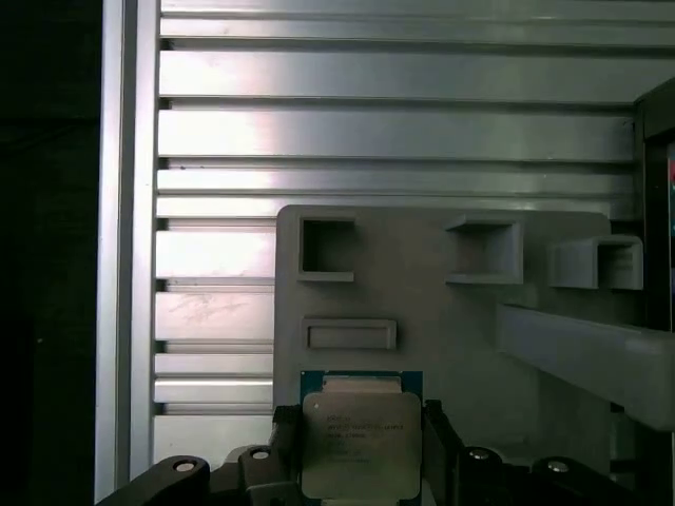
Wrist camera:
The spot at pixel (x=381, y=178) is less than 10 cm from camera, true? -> no
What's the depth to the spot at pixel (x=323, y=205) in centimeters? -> 26.6 cm
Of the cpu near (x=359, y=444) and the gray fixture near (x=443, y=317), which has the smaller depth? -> the cpu
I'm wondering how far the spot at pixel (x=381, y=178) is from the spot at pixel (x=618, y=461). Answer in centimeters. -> 24.4 cm
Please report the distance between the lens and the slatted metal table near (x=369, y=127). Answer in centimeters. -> 27.7 cm
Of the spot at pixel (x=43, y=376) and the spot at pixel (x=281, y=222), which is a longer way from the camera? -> the spot at pixel (x=43, y=376)
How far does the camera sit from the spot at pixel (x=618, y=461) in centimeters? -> 27.4 cm
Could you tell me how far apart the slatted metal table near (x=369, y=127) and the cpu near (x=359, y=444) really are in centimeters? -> 20.0 cm
